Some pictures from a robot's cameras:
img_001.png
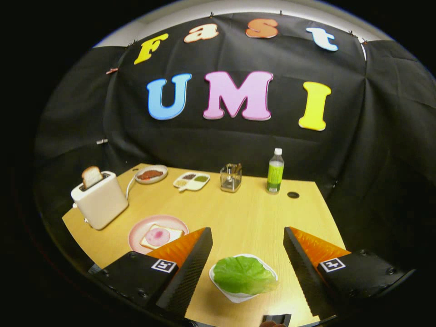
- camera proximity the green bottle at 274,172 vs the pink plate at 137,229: the pink plate
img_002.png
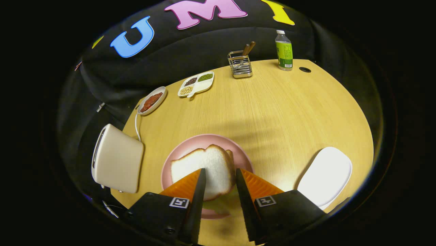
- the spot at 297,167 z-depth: 16.7 cm
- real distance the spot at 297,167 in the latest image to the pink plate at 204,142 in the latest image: 20.8 cm
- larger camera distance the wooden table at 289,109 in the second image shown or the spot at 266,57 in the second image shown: the spot at 266,57 in the second image shown
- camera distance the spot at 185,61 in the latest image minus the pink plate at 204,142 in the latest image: 24.0 cm
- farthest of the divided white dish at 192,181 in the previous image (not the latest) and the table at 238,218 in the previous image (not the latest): the divided white dish
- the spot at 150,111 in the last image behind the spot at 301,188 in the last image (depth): 30.4 cm
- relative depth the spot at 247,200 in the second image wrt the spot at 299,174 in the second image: -8.1 cm
